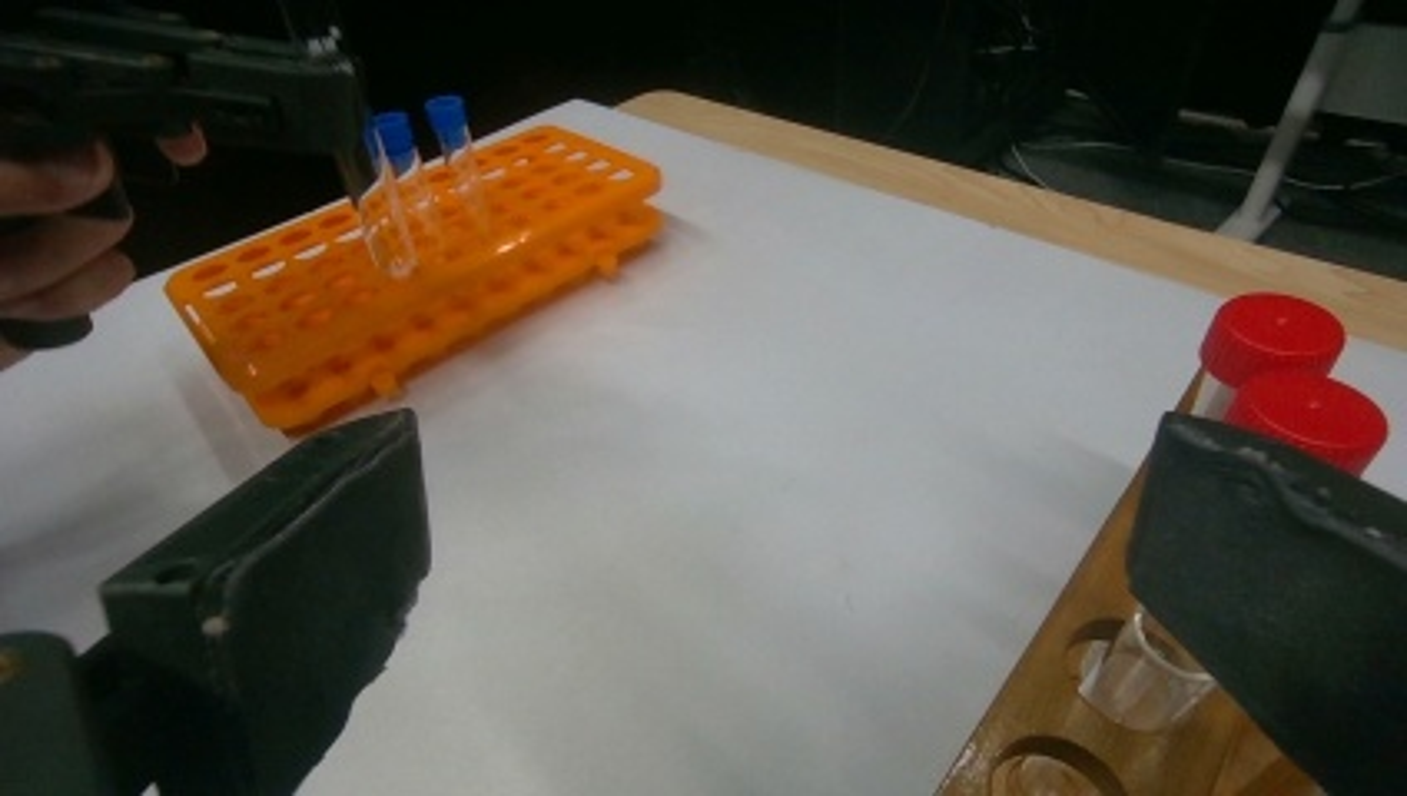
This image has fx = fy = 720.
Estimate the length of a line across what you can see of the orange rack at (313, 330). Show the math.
Real size ≈ 23.6 cm
Opposite edges: (214, 362), (658, 176)
Apparent size = √((658 − 214)² + (362 − 176)²) = 481 px
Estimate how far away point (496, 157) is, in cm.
44.8
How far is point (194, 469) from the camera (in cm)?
33.0
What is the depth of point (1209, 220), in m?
1.522
